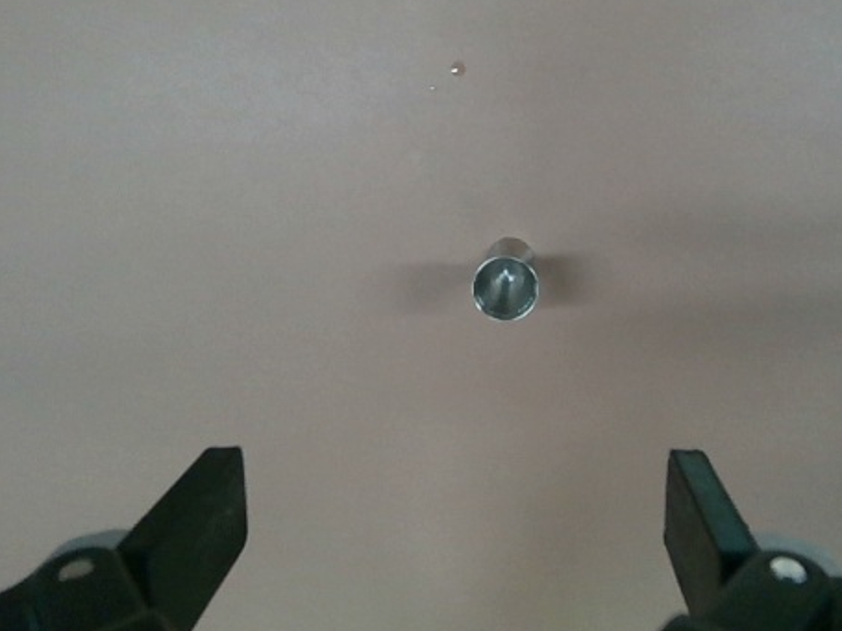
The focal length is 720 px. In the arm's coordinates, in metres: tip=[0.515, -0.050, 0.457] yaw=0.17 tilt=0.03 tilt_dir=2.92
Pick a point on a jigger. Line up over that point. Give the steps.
Jigger: at (506, 280)
Where the gripper would land: (502, 269)
Offset right in the picture ≈ 0.003 m
Offset up in the picture ≈ -0.008 m
Picture right, in the arm's axes = (cos(yaw), sin(yaw)) = (cos(0.17), sin(0.17)) = (0.986, 0.169)
Picture up, in the arm's axes = (-sin(yaw), cos(yaw)) = (-0.169, 0.986)
Move = offset right × picture right + offset up × picture up = 0.003 × (0.986, 0.169) + (-0.008) × (-0.169, 0.986) = (0.004, -0.007) m
Goal = tip + move = (0.515, -0.050) + (0.004, -0.007) = (0.519, -0.057) m
Distance to move = √(0.004² + (-0.007)²) = 0.008 m
Lined up before moving (within 0.02 m)? 0.008 < 0.02, so yes
